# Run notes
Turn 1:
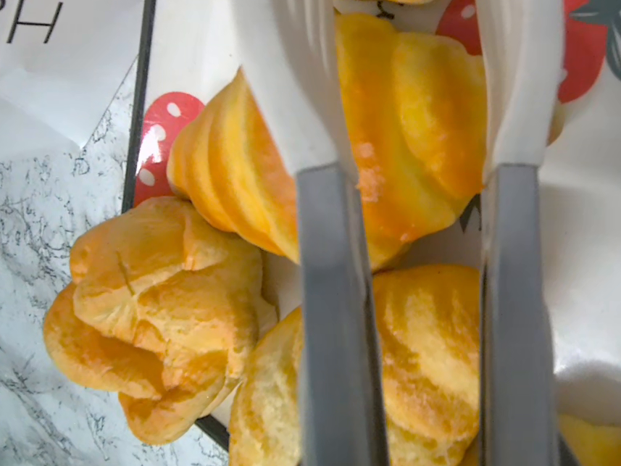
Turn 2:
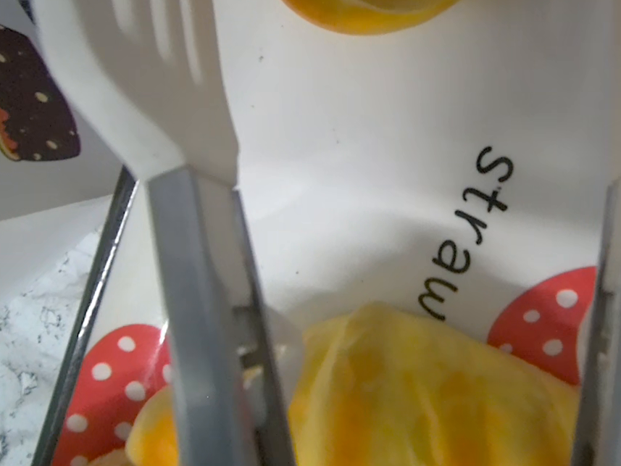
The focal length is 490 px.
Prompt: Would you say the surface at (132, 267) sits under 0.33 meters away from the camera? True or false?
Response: true

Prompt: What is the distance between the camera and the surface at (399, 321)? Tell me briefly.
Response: Approximately 0.136 meters.

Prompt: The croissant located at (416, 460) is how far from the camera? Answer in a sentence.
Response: The depth is 0.118 meters.

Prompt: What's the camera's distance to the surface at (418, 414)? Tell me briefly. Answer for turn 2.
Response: Looks like 0.120 meters.

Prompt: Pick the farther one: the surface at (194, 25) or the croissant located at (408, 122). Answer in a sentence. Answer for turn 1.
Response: The surface at (194, 25) is farther.

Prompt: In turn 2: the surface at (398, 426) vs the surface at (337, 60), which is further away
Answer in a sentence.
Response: My answer is the surface at (337, 60).

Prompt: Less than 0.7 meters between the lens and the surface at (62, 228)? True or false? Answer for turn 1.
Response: true

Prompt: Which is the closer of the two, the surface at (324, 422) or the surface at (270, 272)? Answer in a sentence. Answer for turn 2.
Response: Pretty sure it's the surface at (324, 422).

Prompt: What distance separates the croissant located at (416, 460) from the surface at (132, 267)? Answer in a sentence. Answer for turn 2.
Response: I get 0.112 meters.

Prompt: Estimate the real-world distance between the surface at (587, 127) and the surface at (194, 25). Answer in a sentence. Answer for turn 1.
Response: I'd say 0.161 meters.

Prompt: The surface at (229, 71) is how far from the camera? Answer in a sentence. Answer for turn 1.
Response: I'd estimate 0.211 meters.

